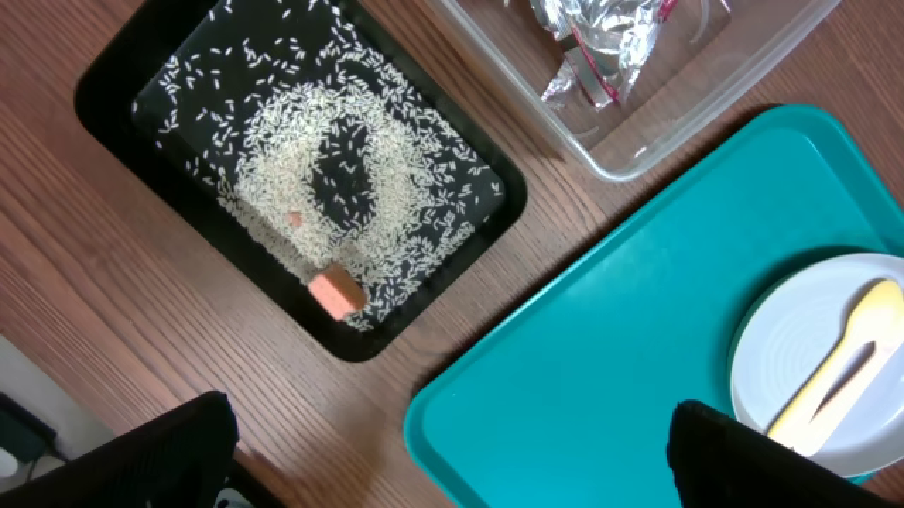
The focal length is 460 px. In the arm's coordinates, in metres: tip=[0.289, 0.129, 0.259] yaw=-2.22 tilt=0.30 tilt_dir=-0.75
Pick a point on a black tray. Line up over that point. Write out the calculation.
Black tray: at (161, 26)
Spot straight below the gripper: (442, 245)
Gap right in the picture ≈ -0.190 m
Gap up in the picture ≈ 0.152 m
Picture right, in the arm's axes = (cos(yaw), sin(yaw)) = (cos(-2.22), sin(-2.22)) = (-0.605, -0.797)
Picture up, in the arm's axes = (-sin(yaw), cos(yaw)) = (0.797, -0.605)
Move = gap right × picture right + gap up × picture up = -0.190 × (-0.605, -0.797) + 0.152 × (0.797, -0.605) = (0.236, 0.059) m
Goal = tip + move = (0.289, 0.129) + (0.236, 0.059) = (0.525, 0.188) m
Distance to move = √(0.236² + 0.059²) = 0.243 m
Lined up before the move (within 0.02 m)? 0.243 ≥ 0.02, so no
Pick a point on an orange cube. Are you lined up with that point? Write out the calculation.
Orange cube: at (334, 288)
Spot straight below the gripper: (442, 245)
Gap right in the picture ≈ -0.076 m
Gap up in the picture ≈ -0.026 m
Picture right, in the arm's axes = (cos(yaw), sin(yaw)) = (cos(-2.22), sin(-2.22)) = (-0.605, -0.797)
Picture up, in the arm's axes = (-sin(yaw), cos(yaw)) = (0.797, -0.605)
Move = gap right × picture right + gap up × picture up = -0.076 × (-0.605, -0.797) + (-0.026) × (0.797, -0.605) = (0.025, 0.076) m
Goal = tip + move = (0.289, 0.129) + (0.025, 0.076) = (0.314, 0.205) m
Distance to move = √(0.025² + 0.076²) = 0.080 m
Lined up (within 0.02 m)? 0.080 ≥ 0.02, so no
